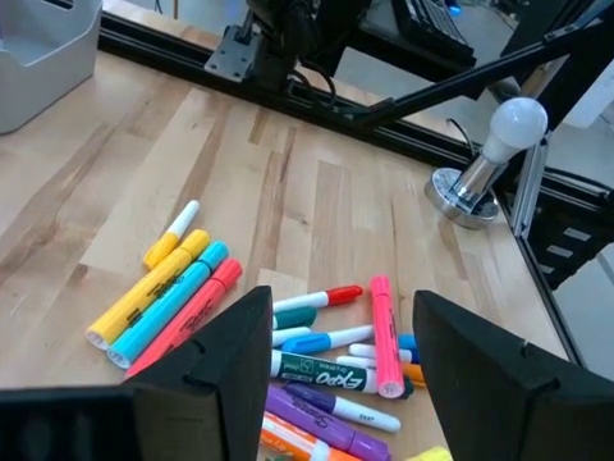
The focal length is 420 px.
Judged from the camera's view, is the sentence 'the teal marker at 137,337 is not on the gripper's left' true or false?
false
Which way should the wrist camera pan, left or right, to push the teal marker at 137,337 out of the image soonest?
right
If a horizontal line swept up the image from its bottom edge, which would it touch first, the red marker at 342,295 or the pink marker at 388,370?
the pink marker
